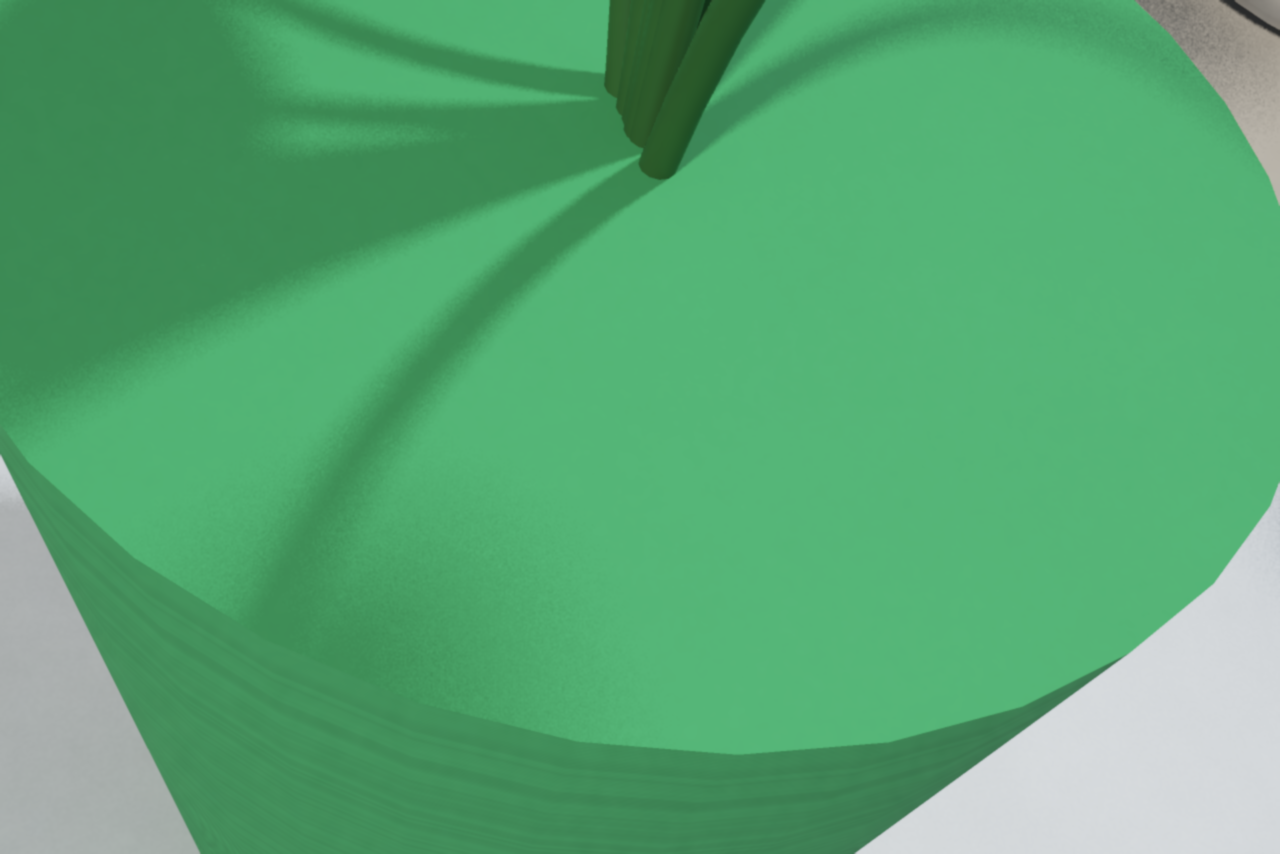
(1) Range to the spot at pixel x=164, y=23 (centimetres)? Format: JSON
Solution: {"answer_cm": 16.6}
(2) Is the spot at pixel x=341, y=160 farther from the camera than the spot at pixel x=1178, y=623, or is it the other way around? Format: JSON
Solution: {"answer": "spot at pixel x=1178, y=623"}
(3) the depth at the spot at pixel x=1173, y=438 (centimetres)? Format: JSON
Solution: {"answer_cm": 15.7}
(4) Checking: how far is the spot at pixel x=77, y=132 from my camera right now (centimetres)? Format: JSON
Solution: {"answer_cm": 15.4}
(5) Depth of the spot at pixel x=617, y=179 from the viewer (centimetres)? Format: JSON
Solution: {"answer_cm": 16.4}
